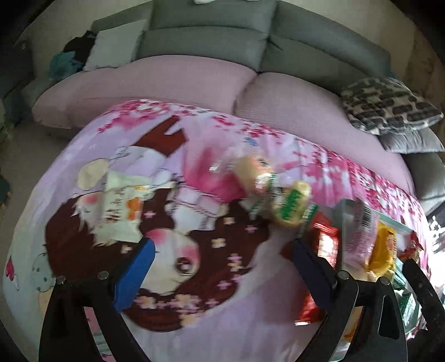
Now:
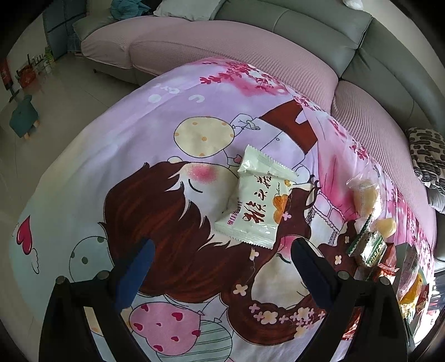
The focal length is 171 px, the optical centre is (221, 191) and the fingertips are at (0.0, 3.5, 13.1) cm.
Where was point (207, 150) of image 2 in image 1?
[92, 184]
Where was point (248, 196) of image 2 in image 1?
[107, 205]
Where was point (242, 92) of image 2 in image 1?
[126, 128]
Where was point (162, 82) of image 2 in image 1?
[74, 142]
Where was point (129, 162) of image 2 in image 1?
[54, 204]
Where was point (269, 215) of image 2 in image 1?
[124, 215]
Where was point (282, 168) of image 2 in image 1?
[137, 177]
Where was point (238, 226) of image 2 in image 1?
[107, 228]
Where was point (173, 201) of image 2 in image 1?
[75, 221]
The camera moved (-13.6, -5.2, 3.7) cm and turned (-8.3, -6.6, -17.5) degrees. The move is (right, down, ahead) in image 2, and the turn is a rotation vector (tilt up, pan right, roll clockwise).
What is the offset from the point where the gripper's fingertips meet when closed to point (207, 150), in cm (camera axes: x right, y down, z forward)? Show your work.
Same point in image 1: (92, 184)
Lens distortion: too large to triangulate
Depth by eye ~ 17.5 cm
Right of the camera = (x - centre x) * depth / focal length = (207 - 221) * 17.5 / 171 = -1.4 cm
Down from the camera = (y - centre y) * depth / focal length = (150 - 191) * 17.5 / 171 = -4.2 cm
Offset = (right, down, depth) - fingertips = (-1.4, -4.2, 17.5) - (0.0, 3.5, 13.1) = (-1.4, -7.7, 4.4) cm
Would closing now pinch that exact spot? no
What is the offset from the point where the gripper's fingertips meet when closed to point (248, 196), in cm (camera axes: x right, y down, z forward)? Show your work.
Same point in image 1: (107, 205)
Lens distortion: too large to triangulate
Depth by eye ~ 15.0 cm
Right of the camera = (x - centre x) * depth / focal length = (248 - 221) * 15.0 / 171 = 2.4 cm
Down from the camera = (y - centre y) * depth / focal length = (196 - 191) * 15.0 / 171 = 0.4 cm
Offset = (right, down, depth) - fingertips = (2.4, 0.4, 15.0) - (0.0, 3.5, 13.1) = (2.4, -3.1, 1.9) cm
Would closing now pinch that exact spot? no
